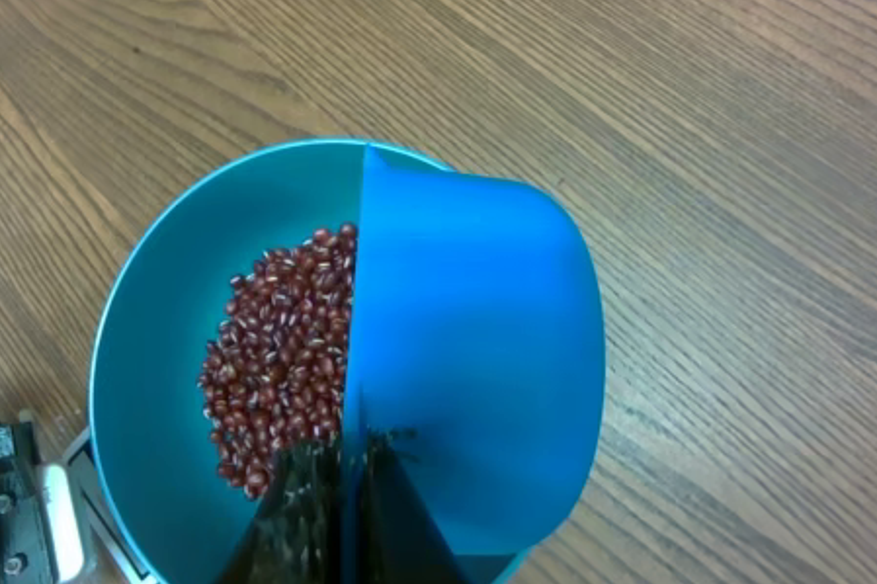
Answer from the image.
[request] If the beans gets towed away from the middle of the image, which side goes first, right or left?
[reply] left
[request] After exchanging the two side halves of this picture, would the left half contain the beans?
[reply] no
